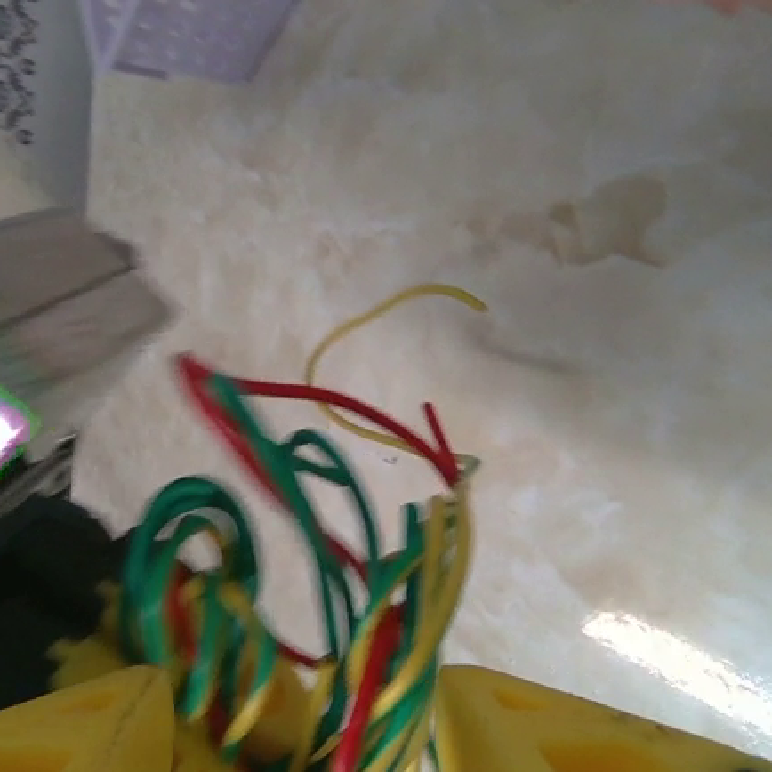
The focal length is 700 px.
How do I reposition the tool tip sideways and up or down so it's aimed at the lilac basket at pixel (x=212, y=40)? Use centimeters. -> left: 4.4 cm, up: 9.9 cm
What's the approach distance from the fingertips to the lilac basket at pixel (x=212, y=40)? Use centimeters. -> about 33.4 cm
